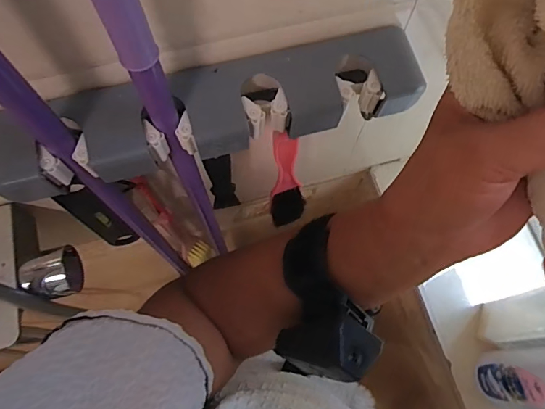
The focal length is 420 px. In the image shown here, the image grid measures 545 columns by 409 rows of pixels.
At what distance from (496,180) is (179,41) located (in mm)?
207

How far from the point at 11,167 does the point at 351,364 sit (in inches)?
9.60

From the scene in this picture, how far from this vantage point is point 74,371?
0.729ft

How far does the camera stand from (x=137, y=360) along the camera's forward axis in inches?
9.30

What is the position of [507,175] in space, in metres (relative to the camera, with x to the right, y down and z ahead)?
(0.103, -0.013, 0.182)

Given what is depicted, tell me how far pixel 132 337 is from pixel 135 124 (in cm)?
13.8

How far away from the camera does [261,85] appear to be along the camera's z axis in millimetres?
324

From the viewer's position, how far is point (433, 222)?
0.206m

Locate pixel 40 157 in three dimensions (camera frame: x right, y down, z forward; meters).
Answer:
(-0.154, -0.031, 0.276)

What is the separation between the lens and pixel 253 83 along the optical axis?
31.6cm

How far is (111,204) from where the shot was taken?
389 mm

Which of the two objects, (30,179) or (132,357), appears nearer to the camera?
(132,357)

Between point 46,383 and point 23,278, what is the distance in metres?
0.219

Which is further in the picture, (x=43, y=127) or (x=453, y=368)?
(x=453, y=368)

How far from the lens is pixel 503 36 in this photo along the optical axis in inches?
7.04

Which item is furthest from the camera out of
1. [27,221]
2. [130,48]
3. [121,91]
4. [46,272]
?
[27,221]

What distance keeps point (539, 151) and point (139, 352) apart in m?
0.228

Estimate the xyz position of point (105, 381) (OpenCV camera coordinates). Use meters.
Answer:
(-0.088, 0.093, 0.219)

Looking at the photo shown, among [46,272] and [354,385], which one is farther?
[354,385]

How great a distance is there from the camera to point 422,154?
21.6 cm

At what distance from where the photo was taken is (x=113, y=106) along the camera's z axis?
0.286 m

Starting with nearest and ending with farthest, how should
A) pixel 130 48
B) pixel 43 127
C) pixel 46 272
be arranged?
1. pixel 130 48
2. pixel 43 127
3. pixel 46 272

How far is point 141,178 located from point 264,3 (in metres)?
0.193
